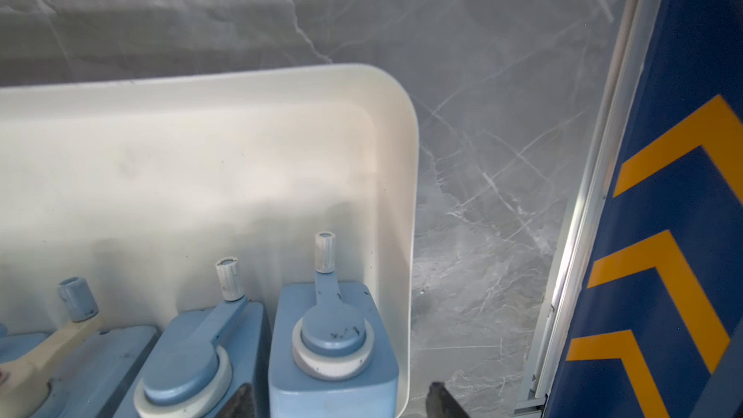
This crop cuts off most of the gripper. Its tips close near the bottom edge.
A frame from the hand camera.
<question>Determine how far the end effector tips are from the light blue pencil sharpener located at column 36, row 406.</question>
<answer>About 12cm</answer>
